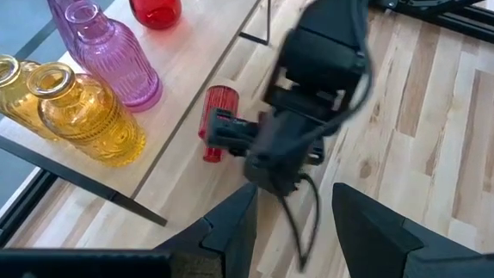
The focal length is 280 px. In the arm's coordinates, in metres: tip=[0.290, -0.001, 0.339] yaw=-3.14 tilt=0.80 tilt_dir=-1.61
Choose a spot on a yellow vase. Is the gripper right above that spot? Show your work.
Yellow vase: at (83, 114)
Where the gripper would land: (272, 259)
Error right in the picture ≈ -0.170 m
Error up in the picture ≈ 0.099 m
Picture right, in the arm's axes = (cos(yaw), sin(yaw)) = (cos(-3.14), sin(-3.14)) = (-1.000, -0.002)
Picture up, in the arm's axes = (-sin(yaw), cos(yaw)) = (0.002, -1.000)
Move = error right × picture right + error up × picture up = -0.170 × (-1.000, -0.002) + 0.099 × (0.002, -1.000) = (0.170, -0.099) m
Target = tip + move = (0.290, -0.001) + (0.170, -0.099) = (0.460, -0.100) m
Distance to move = √(0.170² + (-0.099)²) = 0.197 m
Lined up (within 0.02 m)? 0.197 ≥ 0.02, so no
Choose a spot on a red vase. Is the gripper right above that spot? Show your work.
Red vase: at (156, 5)
Where the gripper would land: (272, 259)
Error right in the picture ≈ -0.164 m
Error up in the picture ≈ 0.305 m
Picture right, in the arm's axes = (cos(yaw), sin(yaw)) = (cos(-3.14), sin(-3.14)) = (-1.000, -0.002)
Picture up, in the arm's axes = (-sin(yaw), cos(yaw)) = (0.002, -1.000)
Move = error right × picture right + error up × picture up = -0.164 × (-1.000, -0.002) + 0.305 × (0.002, -1.000) = (0.165, -0.305) m
Target = tip + move = (0.290, -0.001) + (0.165, -0.305) = (0.455, -0.306) m
Distance to move = √(0.165² + (-0.305)²) = 0.347 m
Lined up (within 0.02 m)? 0.347 ≥ 0.02, so no
